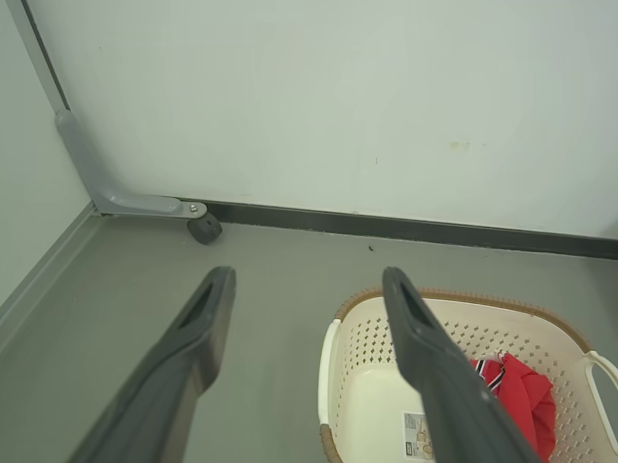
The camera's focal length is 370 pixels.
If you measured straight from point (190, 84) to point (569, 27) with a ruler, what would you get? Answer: approx 535mm
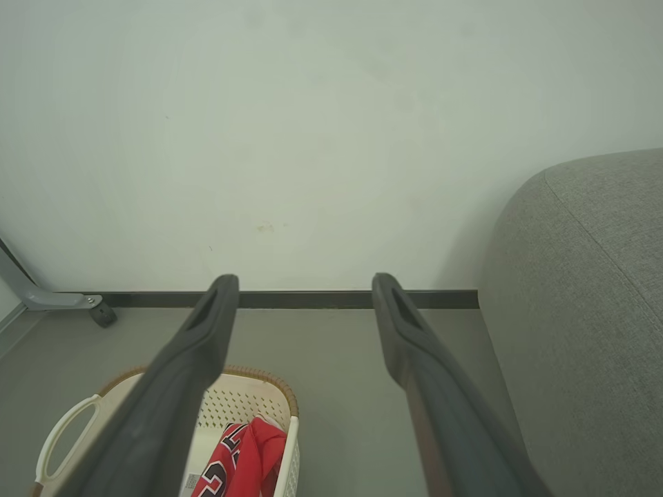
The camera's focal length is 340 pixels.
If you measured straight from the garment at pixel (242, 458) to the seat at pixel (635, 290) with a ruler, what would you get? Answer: approx 446mm
